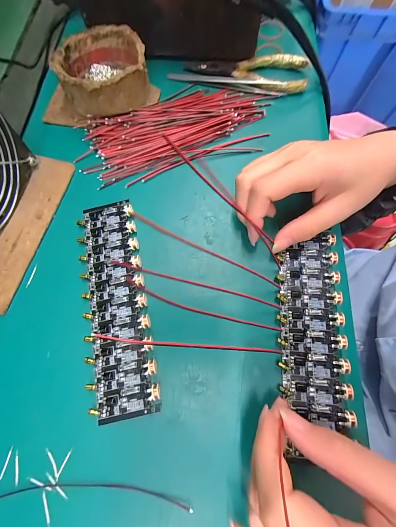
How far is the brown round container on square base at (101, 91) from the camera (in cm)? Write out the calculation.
Endpoints: (53, 95), (160, 95)
Actual span ≈ 10.4 cm
Span in the image = 160 − 53 = 107 px
Focal length ≈ 250 px
Depth = focal length × actual span ÷ span in the image = 250 × 10.4 ÷ 107 = 24.3 cm
